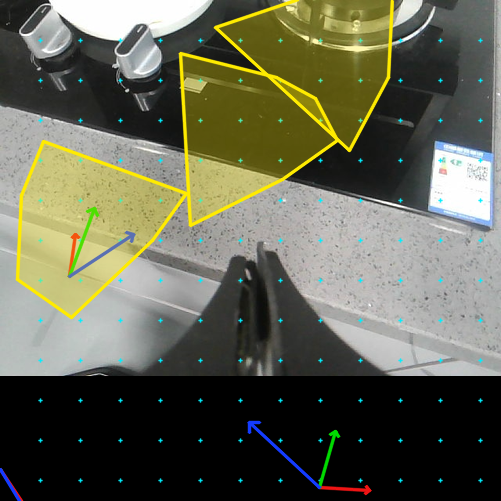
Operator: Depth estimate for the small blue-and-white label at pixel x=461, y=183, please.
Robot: Relative to the camera, the small blue-and-white label at pixel x=461, y=183 sits at a depth of 30.1 cm.
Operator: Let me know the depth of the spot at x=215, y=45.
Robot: The estimated depth of the spot at x=215, y=45 from the camera is 38.2 cm.
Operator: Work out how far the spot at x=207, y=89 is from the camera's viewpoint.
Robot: The distance from the camera to the spot at x=207, y=89 comes out to 35.5 cm.
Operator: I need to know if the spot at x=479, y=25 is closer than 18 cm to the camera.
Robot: No
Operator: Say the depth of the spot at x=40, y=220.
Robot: From the lens, the spot at x=40, y=220 is about 30.7 cm away.
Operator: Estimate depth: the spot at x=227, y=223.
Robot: From the look of it, the spot at x=227, y=223 is 29.6 cm from the camera.
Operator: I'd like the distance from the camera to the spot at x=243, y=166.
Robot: From the lens, the spot at x=243, y=166 is about 31.8 cm away.
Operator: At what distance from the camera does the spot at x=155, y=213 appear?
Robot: The spot at x=155, y=213 appears at a camera distance of 30.1 cm.
